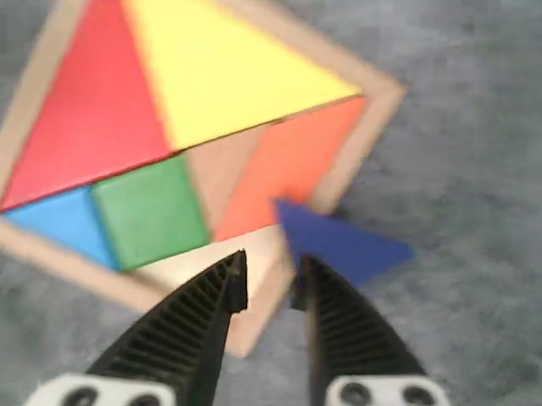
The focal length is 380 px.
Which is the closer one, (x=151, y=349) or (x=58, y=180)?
(x=151, y=349)

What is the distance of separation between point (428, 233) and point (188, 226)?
0.098 meters

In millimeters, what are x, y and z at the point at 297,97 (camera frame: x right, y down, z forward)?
(11, -36, 139)

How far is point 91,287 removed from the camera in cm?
15.1

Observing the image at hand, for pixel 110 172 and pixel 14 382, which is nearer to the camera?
pixel 110 172

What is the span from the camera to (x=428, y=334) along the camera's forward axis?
168 millimetres

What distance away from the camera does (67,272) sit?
14.9 centimetres

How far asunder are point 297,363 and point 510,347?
9.4cm

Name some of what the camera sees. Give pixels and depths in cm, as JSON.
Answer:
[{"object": "dark blue triangle", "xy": [342, 240], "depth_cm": 14.7}]

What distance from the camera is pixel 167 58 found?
0.447 ft

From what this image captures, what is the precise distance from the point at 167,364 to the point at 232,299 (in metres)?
0.034

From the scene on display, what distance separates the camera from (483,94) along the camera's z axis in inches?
5.89

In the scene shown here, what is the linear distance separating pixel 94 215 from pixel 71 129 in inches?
1.27

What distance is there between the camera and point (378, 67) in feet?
0.483

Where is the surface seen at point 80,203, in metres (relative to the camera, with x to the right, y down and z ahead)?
(-0.070, 0.002, 0.145)

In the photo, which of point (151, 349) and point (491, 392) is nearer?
point (151, 349)

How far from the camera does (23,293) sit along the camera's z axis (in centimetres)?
16.0

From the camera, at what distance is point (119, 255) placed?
150 mm
